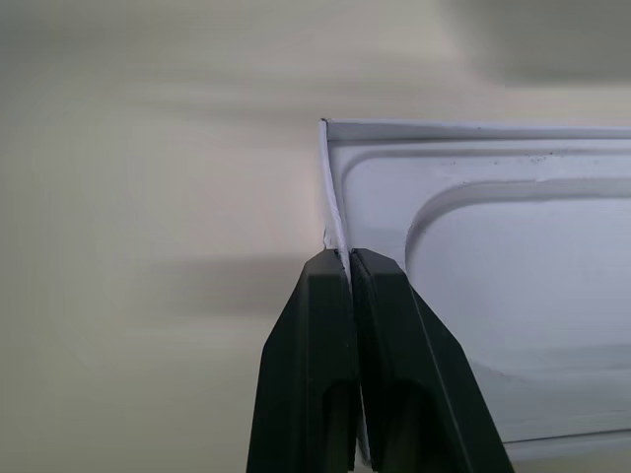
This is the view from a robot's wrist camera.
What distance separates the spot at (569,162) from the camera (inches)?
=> 5 inches
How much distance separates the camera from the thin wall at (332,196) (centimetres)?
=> 11 centimetres
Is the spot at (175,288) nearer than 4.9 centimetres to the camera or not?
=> no
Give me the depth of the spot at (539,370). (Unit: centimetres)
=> 10 centimetres
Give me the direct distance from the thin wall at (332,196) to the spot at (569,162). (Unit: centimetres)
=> 8 centimetres
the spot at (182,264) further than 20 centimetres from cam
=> no
